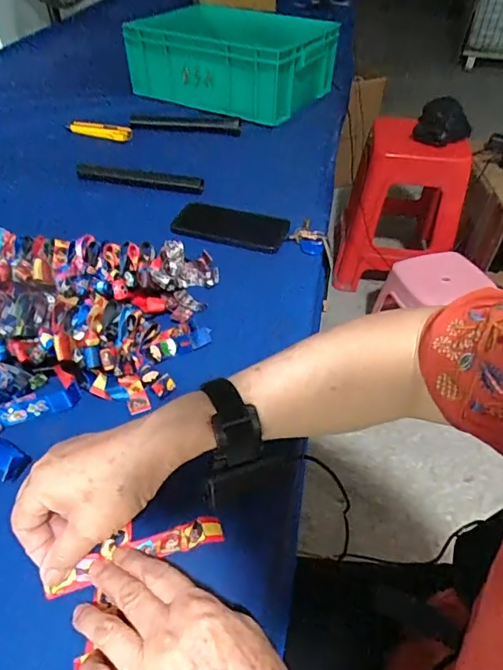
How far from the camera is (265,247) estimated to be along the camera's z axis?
0.649 m

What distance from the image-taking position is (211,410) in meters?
0.339

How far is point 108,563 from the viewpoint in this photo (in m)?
0.351

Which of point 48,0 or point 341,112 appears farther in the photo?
point 48,0

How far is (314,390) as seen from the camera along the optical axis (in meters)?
0.350

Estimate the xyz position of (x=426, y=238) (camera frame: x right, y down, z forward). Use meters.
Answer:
(0.671, -0.369, 1.786)

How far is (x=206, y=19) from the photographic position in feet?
3.655

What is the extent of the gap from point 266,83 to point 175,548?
844 millimetres

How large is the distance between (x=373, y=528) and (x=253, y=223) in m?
0.792

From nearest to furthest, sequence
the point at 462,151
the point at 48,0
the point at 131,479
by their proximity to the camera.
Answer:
the point at 131,479, the point at 462,151, the point at 48,0

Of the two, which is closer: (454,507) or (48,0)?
(454,507)

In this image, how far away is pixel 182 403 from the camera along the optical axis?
1.144 ft

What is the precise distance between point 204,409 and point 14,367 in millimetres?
251

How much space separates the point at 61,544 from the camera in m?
0.325

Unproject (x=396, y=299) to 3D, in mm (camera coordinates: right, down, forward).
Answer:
(429, -105, 1388)

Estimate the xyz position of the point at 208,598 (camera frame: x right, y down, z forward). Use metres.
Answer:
(-0.028, 0.169, 0.300)

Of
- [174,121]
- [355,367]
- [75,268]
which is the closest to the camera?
[355,367]

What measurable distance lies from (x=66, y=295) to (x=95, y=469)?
0.940 ft

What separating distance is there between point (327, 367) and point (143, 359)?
219 mm

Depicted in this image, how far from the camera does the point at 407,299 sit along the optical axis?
4.538 feet

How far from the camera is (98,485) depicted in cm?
31.6

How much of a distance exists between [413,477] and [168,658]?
103.7 centimetres

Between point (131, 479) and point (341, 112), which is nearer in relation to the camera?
point (131, 479)
